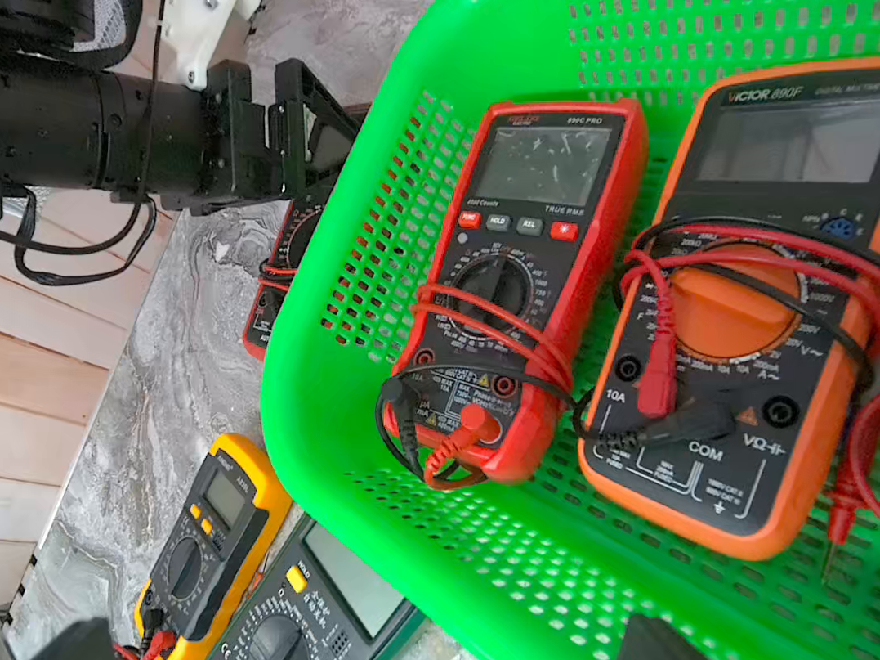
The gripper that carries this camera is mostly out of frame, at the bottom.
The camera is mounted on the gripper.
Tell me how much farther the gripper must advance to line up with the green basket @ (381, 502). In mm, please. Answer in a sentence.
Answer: The approach-axis offset between the TCP and the green basket @ (381, 502) is 110 millimeters.
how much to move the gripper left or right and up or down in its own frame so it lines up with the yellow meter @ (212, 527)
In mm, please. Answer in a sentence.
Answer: The in-plane displacement from the gripper axis to the yellow meter @ (212, 527) amounts to 106 millimeters left and 176 millimeters down.
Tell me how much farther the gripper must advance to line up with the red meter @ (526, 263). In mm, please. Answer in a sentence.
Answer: The approach-axis offset between the TCP and the red meter @ (526, 263) is 174 millimeters.
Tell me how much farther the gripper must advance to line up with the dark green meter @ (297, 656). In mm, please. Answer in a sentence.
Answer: The approach-axis offset between the TCP and the dark green meter @ (297, 656) is 130 millimeters.
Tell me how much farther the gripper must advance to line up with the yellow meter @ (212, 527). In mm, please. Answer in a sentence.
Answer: The approach-axis offset between the TCP and the yellow meter @ (212, 527) is 208 millimeters.
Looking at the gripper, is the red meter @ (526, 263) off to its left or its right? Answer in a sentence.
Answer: Compared with the jaws, the red meter @ (526, 263) is off to the right.
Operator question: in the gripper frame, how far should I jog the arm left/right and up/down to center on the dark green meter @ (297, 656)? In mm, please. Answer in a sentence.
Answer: The sideways and vertical offset from the gripper's axis to the dark green meter @ (297, 656) is 41 millimeters left and 185 millimeters down.
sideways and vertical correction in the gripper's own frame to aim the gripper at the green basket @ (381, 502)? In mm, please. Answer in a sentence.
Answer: To line the gripper up with the green basket @ (381, 502) in its own frame, it should move 3 millimeters right and 67 millimeters down.
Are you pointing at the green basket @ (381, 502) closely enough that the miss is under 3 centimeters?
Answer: No.
